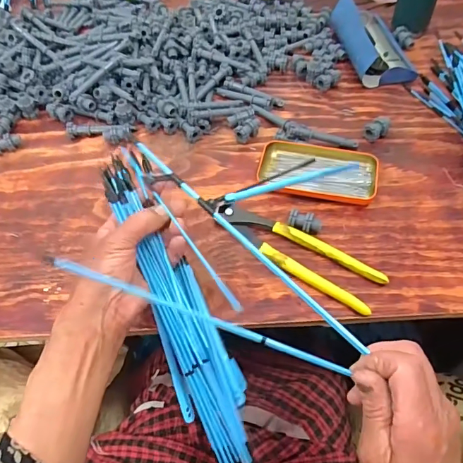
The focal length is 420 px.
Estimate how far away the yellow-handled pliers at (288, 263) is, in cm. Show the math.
Edges: (233, 203), (374, 281)
Actual size parallel to the image plane ~ 18.0 cm
Size in the image = sqrt((374 - 233)**2 + (281 - 203)**2) = 161 px
Distance = focal length * actual size / size in the image = 420 * 18.0 / 161 = 47.0 cm
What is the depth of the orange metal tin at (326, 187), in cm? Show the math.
Edges: (259, 162), (378, 181)
Actual size parallel to the image plane ~ 15.3 cm
Size in the image = sqrt((378 - 259)**2 + (181 - 162)**2) = 121 px
Distance = focal length * actual size / size in the image = 420 * 15.3 / 121 = 53.1 cm
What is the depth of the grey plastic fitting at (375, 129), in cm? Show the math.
Edges: (363, 129), (389, 129)
Actual size parallel to the image plane ~ 3.6 cm
Size in the image = 389 - 363 = 26 px
Distance = focal length * actual size / size in the image = 420 * 3.6 / 26 = 58.2 cm
